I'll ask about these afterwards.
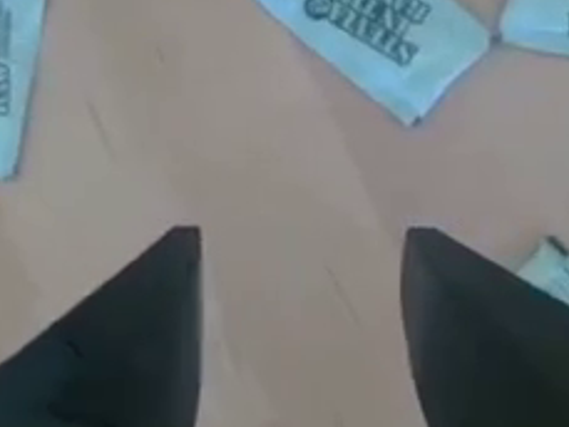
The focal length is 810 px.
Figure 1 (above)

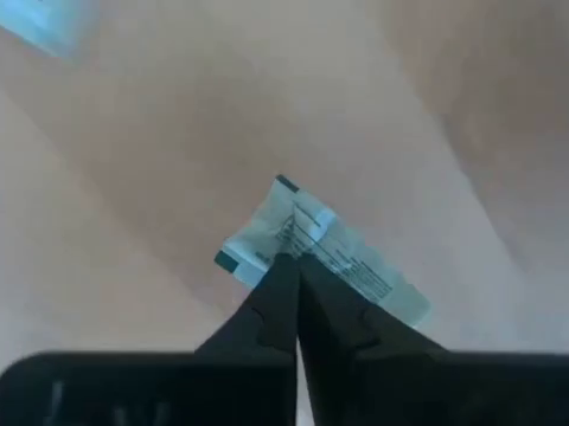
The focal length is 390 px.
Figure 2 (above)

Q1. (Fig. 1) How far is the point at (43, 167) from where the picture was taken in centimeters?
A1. 22.3 centimetres

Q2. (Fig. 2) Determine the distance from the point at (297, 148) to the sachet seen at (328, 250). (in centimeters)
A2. 3.3 centimetres

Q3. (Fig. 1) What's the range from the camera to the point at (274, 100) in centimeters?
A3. 22.0 centimetres

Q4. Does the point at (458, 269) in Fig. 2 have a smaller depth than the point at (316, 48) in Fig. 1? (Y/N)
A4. Y

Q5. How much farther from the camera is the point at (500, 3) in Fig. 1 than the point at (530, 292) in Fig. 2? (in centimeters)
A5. 6.7 centimetres

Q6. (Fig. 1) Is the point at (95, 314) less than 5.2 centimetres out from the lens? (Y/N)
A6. N

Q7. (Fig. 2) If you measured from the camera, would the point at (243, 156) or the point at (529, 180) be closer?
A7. The point at (243, 156)

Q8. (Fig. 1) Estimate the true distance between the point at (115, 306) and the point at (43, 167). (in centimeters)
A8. 15.0 centimetres

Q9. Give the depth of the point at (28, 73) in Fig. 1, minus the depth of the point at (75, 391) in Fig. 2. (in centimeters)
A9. 19.2 centimetres

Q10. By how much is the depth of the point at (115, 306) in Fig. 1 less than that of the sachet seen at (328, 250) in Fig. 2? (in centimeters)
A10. 3.8 centimetres

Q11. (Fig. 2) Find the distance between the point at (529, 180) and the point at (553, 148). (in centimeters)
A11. 1.3 centimetres

